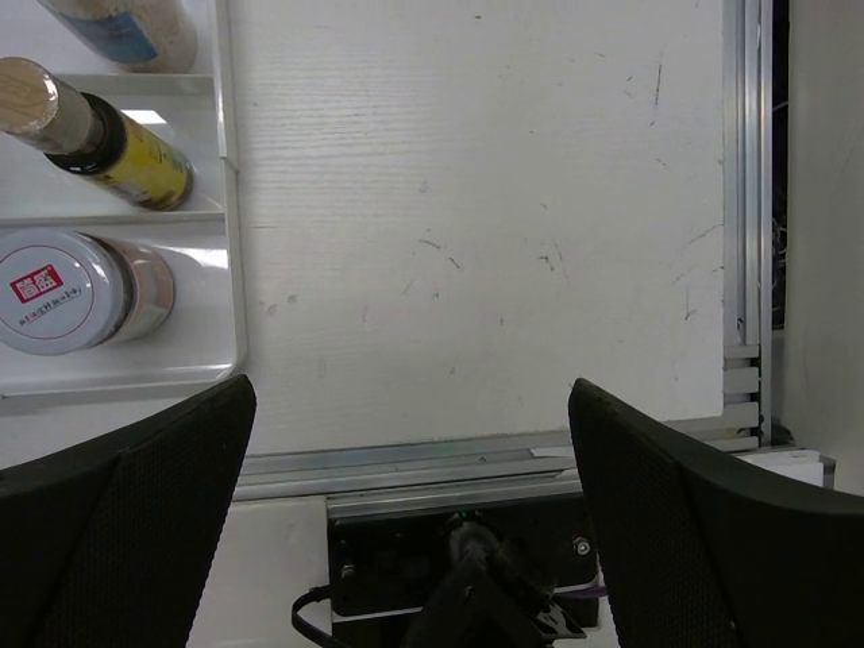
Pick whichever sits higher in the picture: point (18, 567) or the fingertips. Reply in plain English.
The fingertips are higher in the picture.
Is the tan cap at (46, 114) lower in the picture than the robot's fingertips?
No.
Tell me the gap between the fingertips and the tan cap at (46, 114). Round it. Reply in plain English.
The Euclidean distance from the gripper fingertips to the tan cap at (46, 114) is 17 cm.
